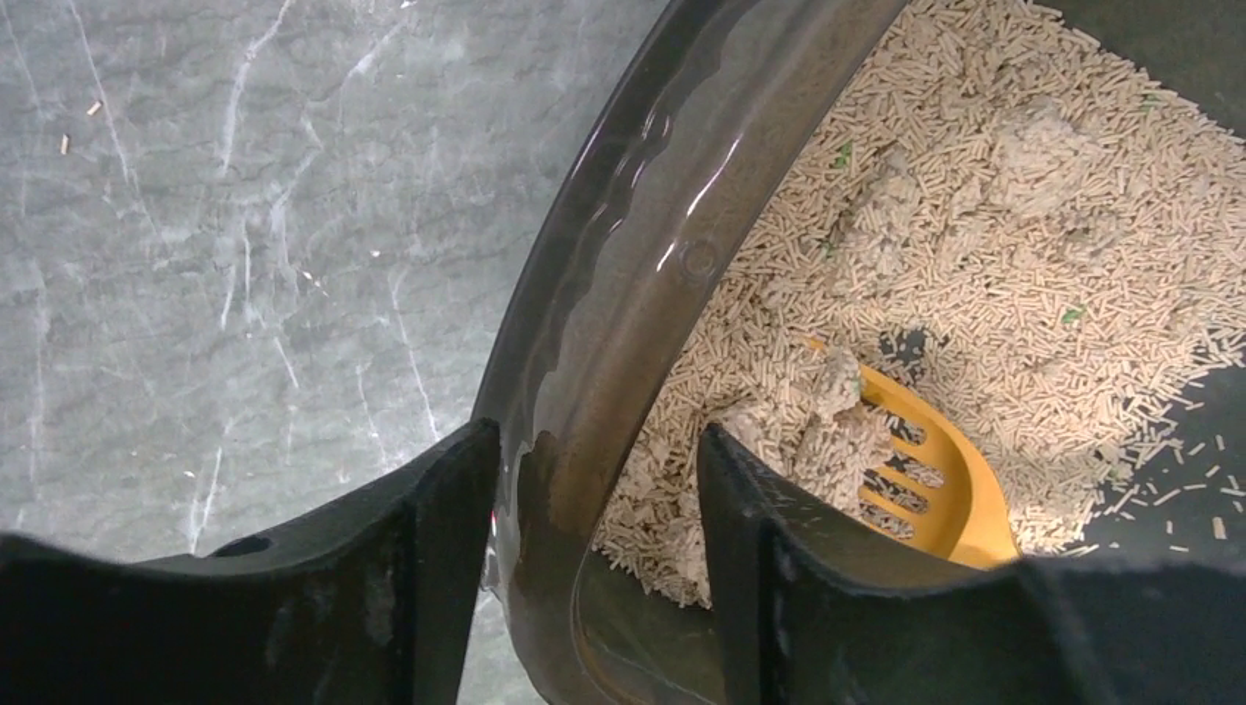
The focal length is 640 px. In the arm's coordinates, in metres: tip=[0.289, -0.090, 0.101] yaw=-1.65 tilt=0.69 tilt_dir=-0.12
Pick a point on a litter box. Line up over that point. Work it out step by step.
Litter box: pixel (741, 66)
Spot straight below the gripper: (595, 430)
Offset right in the picture ≈ 0.025 m
Offset up in the picture ≈ 0.074 m
Picture right, in the arm's axes = (cos(yaw), sin(yaw)) = (cos(-1.65), sin(-1.65)) = (-0.079, -0.997)
Picture up, in the arm's axes = (-sin(yaw), cos(yaw)) = (0.997, -0.079)
Move = offset right × picture right + offset up × picture up = 0.025 × (-0.079, -0.997) + 0.074 × (0.997, -0.079) = (0.072, -0.031) m
Goal = tip + move = (0.289, -0.090) + (0.072, -0.031) = (0.361, -0.121) m
Distance to move = √(0.072² + (-0.031)²) = 0.078 m
Lined up before the move (within 0.02 m)? 0.078 ≥ 0.02, so no
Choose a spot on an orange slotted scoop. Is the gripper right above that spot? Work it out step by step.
Orange slotted scoop: pixel (963, 529)
Spot straight below the gripper: (595, 430)
Offset right in the picture ≈ 0.111 m
Offset up in the picture ≈ -0.040 m
Picture right, in the arm's axes = (cos(yaw), sin(yaw)) = (cos(-1.65), sin(-1.65)) = (-0.079, -0.997)
Picture up, in the arm's axes = (-sin(yaw), cos(yaw)) = (0.997, -0.079)
Move = offset right × picture right + offset up × picture up = 0.111 × (-0.079, -0.997) + (-0.040) × (0.997, -0.079) = (-0.049, -0.108) m
Goal = tip + move = (0.289, -0.090) + (-0.049, -0.108) = (0.240, -0.198) m
Distance to move = √((-0.049)² + (-0.108)²) = 0.119 m
Lined up (within 0.02 m)? 0.119 ≥ 0.02, so no
